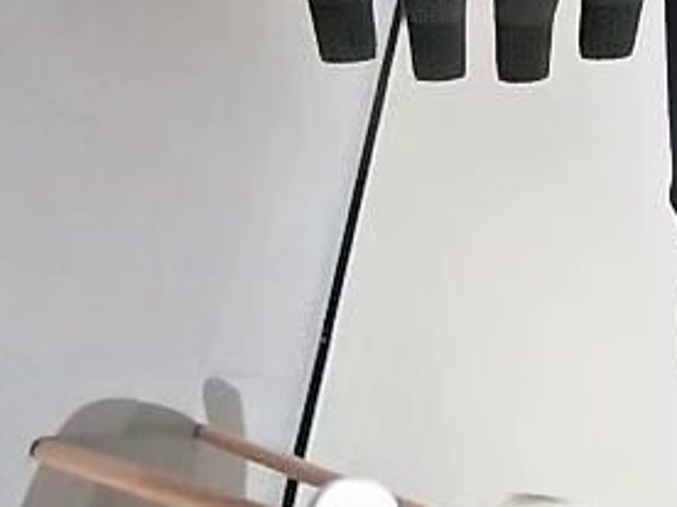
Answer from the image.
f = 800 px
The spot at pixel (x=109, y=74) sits 95 cm from the camera.
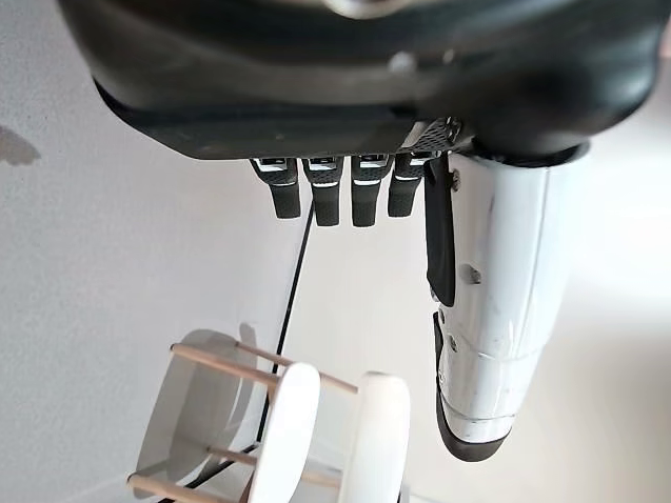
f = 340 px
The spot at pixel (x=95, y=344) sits 73 cm from the camera.
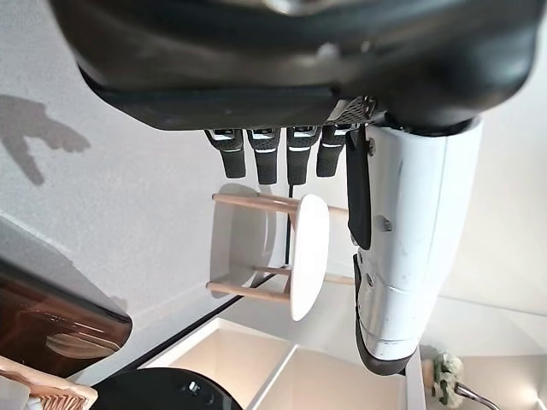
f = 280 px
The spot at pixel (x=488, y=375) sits 104 cm from the camera.
